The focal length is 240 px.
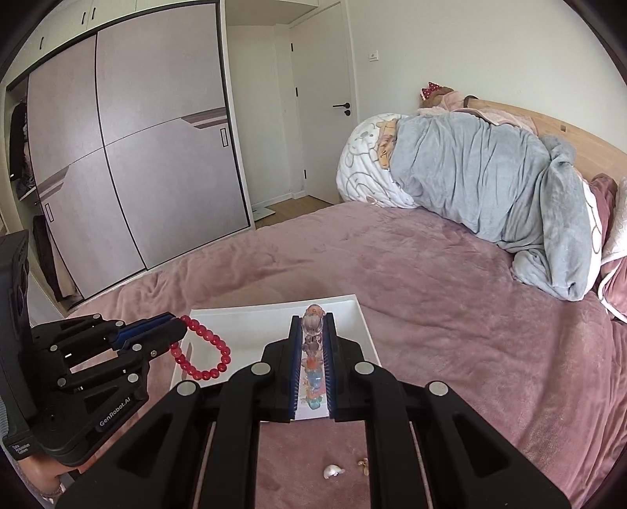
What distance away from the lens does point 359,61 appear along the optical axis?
1340mm

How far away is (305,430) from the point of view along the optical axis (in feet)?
0.941

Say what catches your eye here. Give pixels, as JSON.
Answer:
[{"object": "red bead bracelet", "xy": [204, 349]}]

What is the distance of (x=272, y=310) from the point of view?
382mm

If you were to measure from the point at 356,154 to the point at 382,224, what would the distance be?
1.054 feet

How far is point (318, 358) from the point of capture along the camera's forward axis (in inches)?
4.26

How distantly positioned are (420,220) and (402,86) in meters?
1.086

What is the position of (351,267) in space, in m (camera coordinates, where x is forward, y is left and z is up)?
(0.611, -0.098, -0.018)

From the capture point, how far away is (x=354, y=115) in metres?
1.666

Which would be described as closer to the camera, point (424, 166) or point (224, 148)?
point (424, 166)

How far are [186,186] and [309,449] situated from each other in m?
1.702

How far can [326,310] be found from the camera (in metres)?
0.392

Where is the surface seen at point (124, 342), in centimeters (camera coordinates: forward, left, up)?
(12.4, 13.4, -5.8)

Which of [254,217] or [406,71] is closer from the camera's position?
[406,71]

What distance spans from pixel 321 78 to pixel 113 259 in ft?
7.501

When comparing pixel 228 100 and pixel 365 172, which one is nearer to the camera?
pixel 365 172

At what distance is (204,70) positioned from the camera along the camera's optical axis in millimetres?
1145

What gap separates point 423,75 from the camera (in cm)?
103.3
